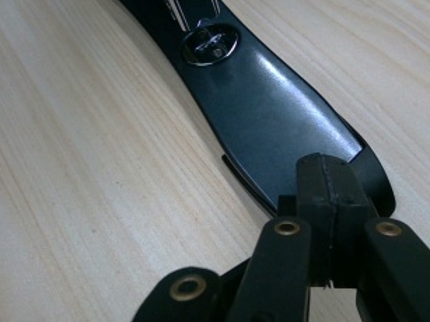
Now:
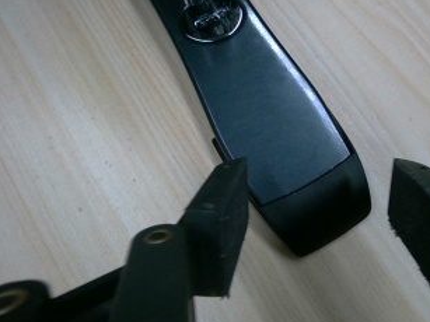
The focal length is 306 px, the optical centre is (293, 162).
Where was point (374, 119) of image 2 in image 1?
[378, 110]
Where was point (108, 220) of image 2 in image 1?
[121, 239]
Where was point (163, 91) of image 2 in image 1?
[168, 111]
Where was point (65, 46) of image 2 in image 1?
[79, 84]
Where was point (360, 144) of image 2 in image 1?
[368, 135]
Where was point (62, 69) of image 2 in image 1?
[77, 104]
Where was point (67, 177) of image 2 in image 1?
[82, 201]
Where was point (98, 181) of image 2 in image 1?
[110, 201]
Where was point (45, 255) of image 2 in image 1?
[60, 280]
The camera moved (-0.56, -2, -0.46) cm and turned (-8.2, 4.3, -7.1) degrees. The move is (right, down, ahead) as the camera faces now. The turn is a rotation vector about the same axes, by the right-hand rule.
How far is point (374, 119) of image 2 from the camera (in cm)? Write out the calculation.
In image 1: (378, 110)
Lens distortion: small
Without the rotation = (378, 110) rotated by (8.2, -4.3, 7.1) degrees = (365, 75)
Parallax in y = 75 − 119 = -44 px
Pixels from centre = 75 − 162 = -87 px
Depth = (focal length × move down − pixels from centre × move ahead) / parallax = (306 × (-2) − (-87) × (-0.46)) / (-44) = (-612 − 40.02) / (-44) = -652.02 / (-44) = 14.8 cm
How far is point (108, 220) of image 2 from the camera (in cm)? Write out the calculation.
In image 1: (121, 239)
Lens distortion: small
Without the rotation = (121, 239) rotated by (8.2, -4.3, 7.1) degrees = (88, 173)
Parallax in y = 173 − 220 = -47 px
Pixels from centre = 173 − 162 = 11 px
Depth = (focal length × move down − pixels from centre × move ahead) / parallax = (306 × (-2) − 11 × (-0.46)) / (-47) = (-612 − (-5.06)) / (-47) = -606.94 / (-47) = 12.9 cm
